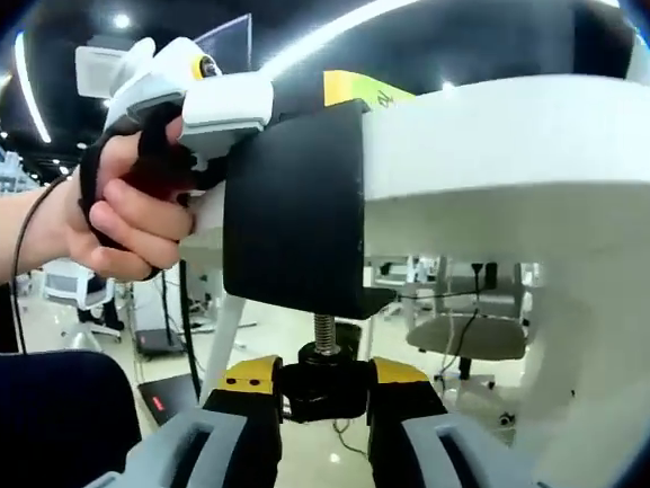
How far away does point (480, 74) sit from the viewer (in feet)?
6.352

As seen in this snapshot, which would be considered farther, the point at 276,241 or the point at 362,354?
the point at 362,354

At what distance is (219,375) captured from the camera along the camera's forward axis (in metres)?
0.571

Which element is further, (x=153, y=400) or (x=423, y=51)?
(x=423, y=51)

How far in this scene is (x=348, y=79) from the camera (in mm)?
72

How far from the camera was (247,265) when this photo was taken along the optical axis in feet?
0.219

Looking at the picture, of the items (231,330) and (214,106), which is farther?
(231,330)

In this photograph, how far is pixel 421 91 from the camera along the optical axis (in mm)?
2557

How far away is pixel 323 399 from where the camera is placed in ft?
0.279

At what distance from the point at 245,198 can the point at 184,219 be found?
0.244ft

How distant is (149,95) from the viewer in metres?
0.067

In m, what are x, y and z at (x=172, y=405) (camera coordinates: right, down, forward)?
(-0.655, 0.689, 0.683)

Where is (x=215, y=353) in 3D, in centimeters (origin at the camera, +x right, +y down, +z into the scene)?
(-31.3, 31.2, 57.7)

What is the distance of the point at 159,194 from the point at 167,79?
0.070 m

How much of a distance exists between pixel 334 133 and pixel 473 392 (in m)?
1.263

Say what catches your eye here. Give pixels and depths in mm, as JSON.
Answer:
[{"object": "threaded screw", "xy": [323, 331], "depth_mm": 92}, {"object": "black screw knob", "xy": [325, 381], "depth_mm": 88}, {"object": "white desk", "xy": [497, 131], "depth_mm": 33}, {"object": "black clamp fixture", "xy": [294, 215], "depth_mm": 58}]

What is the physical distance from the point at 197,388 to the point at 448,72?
3.742 metres

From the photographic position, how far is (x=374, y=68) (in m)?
2.309
